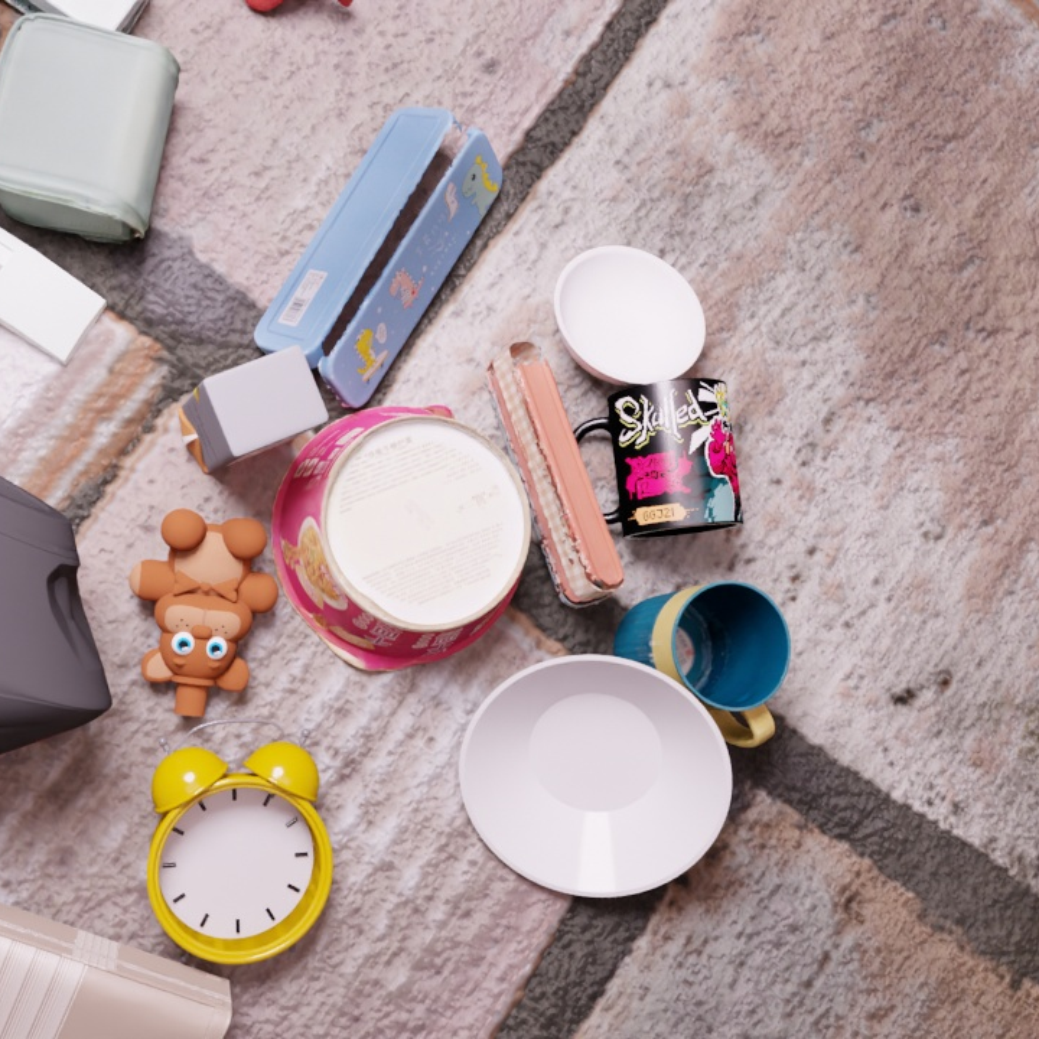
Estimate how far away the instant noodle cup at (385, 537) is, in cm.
86.4
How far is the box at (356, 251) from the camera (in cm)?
90.6
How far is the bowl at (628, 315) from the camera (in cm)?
93.1
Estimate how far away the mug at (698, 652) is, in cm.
88.5
